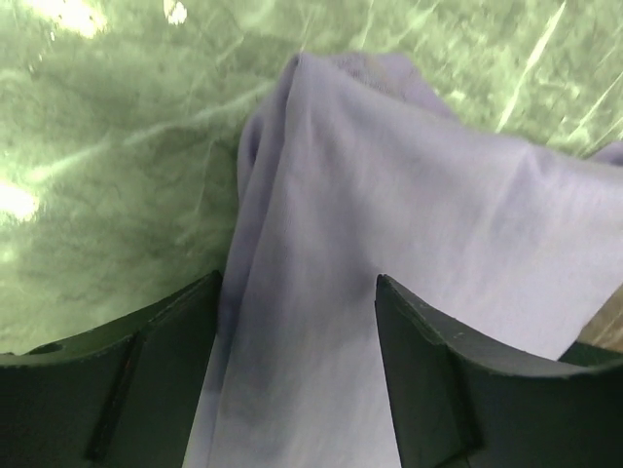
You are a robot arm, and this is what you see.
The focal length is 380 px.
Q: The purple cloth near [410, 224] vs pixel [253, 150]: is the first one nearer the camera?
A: no
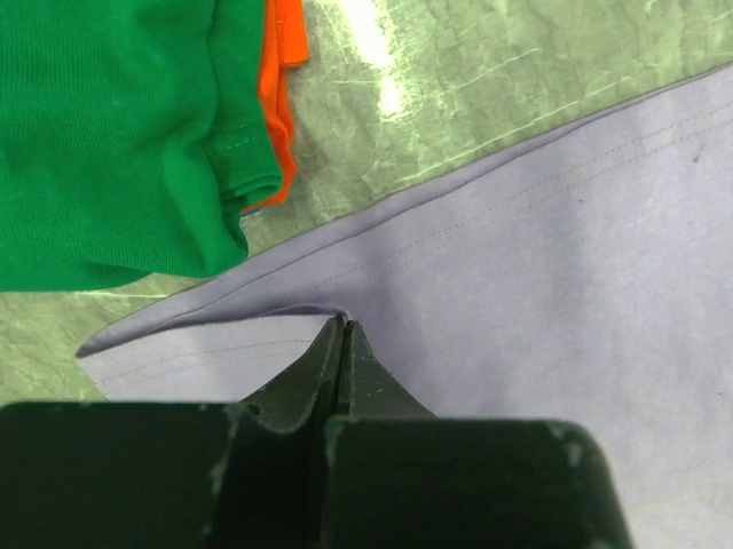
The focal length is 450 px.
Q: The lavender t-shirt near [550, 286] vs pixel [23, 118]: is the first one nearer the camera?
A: no
